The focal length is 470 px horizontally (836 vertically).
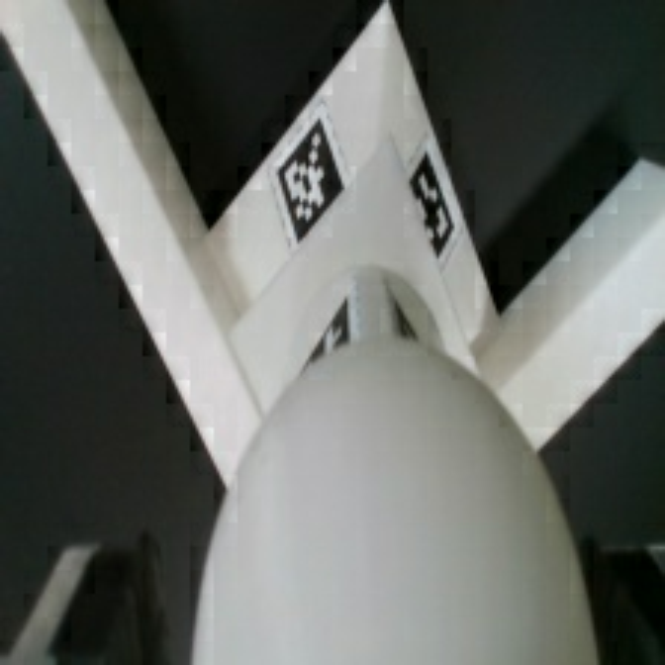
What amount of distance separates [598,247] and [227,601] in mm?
163

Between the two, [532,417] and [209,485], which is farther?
[209,485]

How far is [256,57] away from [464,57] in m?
0.078

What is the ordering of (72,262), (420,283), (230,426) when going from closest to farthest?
1. (420,283)
2. (230,426)
3. (72,262)

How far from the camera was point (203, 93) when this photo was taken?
17.9 centimetres

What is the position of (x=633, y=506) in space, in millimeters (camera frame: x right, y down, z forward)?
(134, 45, 212)

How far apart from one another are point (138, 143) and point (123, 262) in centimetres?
2.3

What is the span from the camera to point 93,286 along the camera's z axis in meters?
0.192

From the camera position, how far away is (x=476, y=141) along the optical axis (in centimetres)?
18.3

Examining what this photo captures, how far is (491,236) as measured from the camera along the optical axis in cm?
19.0

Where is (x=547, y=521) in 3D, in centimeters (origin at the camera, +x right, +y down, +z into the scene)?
(2.8, 1.5, 6.3)

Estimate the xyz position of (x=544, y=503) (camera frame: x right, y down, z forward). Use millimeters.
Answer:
(28, 13, 63)

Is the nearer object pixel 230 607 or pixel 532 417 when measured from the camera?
pixel 230 607

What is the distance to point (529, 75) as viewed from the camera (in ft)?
0.587

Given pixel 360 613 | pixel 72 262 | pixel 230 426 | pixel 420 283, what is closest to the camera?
pixel 360 613

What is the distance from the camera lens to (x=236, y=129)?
0.181 metres

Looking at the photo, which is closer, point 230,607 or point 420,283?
point 230,607

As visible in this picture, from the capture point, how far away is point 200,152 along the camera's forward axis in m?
0.183

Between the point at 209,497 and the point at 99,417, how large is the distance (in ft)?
0.165

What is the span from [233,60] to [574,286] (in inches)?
5.31

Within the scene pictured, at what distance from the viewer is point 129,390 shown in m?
0.201

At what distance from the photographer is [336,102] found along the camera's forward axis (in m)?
0.167
